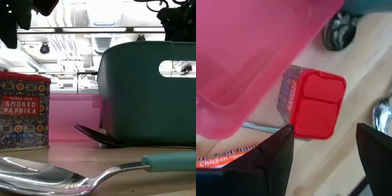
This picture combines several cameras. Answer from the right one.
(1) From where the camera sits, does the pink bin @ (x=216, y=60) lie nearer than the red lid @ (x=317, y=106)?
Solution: No
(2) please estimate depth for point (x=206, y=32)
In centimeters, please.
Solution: It's roughly 20.0 cm from the lens.
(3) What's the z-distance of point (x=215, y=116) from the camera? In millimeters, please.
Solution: The camera is 208 mm from point (x=215, y=116).
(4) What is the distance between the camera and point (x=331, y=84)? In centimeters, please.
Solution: Maybe 16.2 cm.
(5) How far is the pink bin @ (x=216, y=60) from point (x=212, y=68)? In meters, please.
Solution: Looks like 0.011 m.
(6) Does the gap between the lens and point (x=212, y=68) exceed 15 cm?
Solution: Yes
